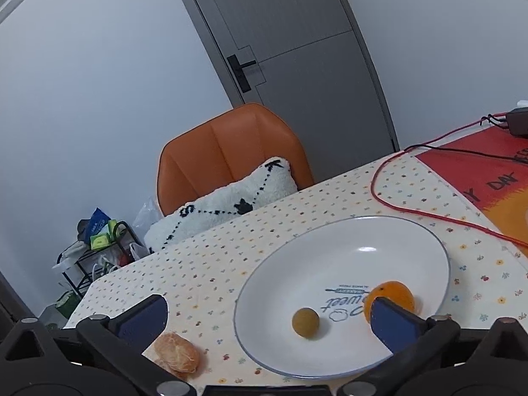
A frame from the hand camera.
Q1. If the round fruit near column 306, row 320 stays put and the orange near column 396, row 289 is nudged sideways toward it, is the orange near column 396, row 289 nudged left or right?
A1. left

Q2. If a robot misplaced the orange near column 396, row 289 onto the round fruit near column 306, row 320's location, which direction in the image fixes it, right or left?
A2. right

